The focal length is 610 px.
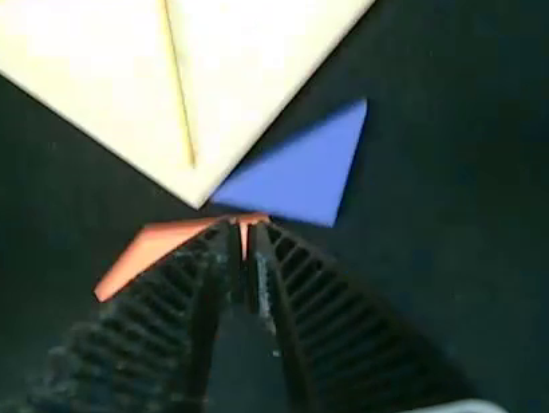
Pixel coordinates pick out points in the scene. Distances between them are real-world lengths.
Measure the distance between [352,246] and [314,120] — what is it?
0.177ft

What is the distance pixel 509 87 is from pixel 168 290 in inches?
6.30

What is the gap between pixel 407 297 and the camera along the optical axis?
0.25 meters

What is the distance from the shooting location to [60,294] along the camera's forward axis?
0.816 ft

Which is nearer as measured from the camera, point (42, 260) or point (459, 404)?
point (459, 404)

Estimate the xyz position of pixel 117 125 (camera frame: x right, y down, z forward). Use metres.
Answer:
(-0.057, -0.029, 0.217)

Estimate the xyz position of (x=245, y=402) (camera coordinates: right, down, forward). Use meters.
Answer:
(-0.012, 0.084, 0.271)

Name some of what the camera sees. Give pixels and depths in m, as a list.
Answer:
- purple triangle (305, 169): 0.224 m
- orange parallelogram (145, 243): 0.239 m

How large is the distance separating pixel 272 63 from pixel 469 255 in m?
0.11

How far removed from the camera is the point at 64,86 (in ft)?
0.69

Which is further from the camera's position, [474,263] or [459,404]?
[474,263]

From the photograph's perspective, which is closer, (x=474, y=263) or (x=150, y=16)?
(x=150, y=16)

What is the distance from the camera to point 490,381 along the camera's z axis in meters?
0.27

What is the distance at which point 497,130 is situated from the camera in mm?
222

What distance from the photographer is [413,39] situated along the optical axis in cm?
20.9

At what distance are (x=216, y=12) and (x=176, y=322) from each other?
0.13 m

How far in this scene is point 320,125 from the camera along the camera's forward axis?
0.722 feet

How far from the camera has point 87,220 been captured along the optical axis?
23.5 centimetres
